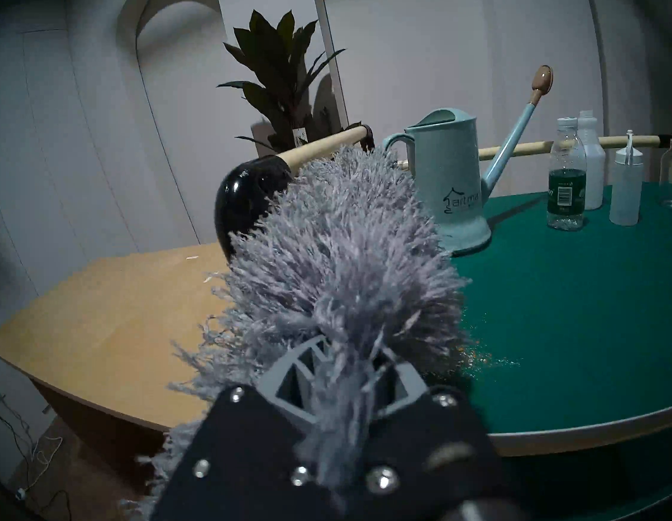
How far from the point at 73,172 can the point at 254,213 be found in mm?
2262

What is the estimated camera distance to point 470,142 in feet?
1.311

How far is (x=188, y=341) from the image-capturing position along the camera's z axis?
45.5 centimetres

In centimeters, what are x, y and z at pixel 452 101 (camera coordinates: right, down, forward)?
(60.5, -83.7, 141.0)

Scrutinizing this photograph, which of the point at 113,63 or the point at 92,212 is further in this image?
the point at 92,212

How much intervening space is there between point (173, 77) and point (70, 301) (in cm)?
156.9

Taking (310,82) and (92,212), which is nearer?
(310,82)

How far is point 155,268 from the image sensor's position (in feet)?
2.734

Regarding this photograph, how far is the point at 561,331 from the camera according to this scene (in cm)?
26.8

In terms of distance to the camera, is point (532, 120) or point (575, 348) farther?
point (532, 120)

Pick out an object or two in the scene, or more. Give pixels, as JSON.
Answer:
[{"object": "grey fluffy duster", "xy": [343, 250]}]

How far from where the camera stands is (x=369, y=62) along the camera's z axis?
4.664ft

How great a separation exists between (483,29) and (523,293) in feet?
5.122

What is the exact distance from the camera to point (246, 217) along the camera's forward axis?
0.578 ft

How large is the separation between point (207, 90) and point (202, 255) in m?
1.351

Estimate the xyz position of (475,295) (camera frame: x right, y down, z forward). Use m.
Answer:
(0.178, 0.045, 0.357)

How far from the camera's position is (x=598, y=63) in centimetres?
99.8

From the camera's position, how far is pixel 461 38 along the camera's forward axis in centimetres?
126.2
